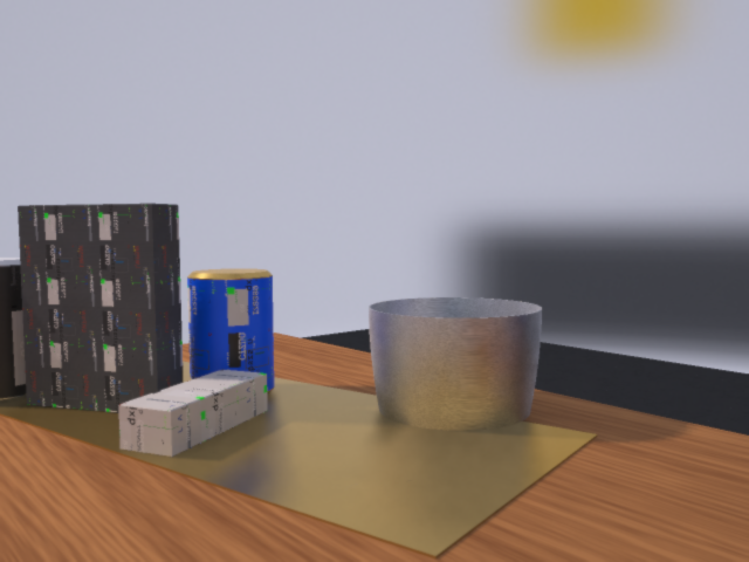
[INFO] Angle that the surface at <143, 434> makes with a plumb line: 0°
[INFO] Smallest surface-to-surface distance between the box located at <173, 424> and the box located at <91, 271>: 29 millimetres
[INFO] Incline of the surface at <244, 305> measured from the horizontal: 90°
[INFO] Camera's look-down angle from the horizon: 5°
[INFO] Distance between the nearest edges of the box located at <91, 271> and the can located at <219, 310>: 17 millimetres
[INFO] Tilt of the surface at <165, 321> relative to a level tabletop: 90°
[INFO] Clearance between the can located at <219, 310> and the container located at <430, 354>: 94 millimetres
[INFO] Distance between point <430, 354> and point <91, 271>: 278 millimetres
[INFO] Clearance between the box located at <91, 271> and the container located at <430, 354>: 156 millimetres
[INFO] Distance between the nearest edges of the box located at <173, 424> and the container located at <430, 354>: 86 millimetres
